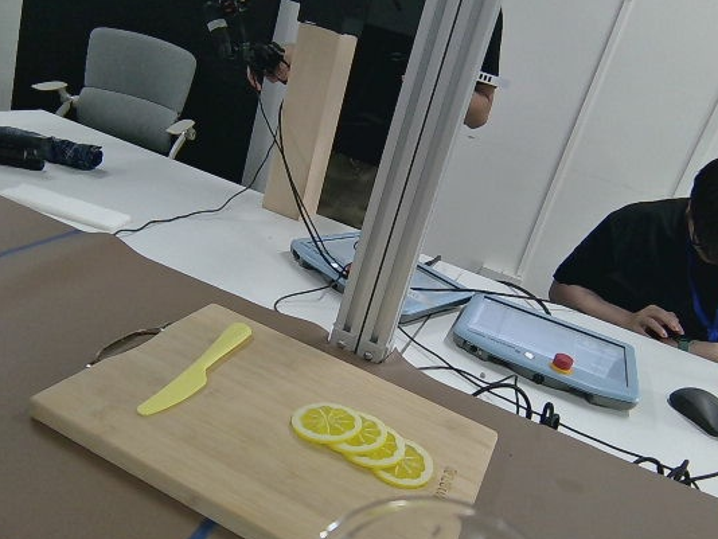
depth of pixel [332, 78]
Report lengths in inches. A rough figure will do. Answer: I'd estimate 50in.
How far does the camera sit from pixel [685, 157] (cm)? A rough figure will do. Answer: It's about 224cm away.
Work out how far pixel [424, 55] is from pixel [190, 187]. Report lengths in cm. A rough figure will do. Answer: About 94cm, straight-line.
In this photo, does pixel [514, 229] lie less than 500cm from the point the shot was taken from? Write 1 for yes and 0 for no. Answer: 1
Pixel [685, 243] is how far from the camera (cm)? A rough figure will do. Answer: About 142cm.
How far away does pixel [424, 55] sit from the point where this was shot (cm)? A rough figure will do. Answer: It's about 56cm away.
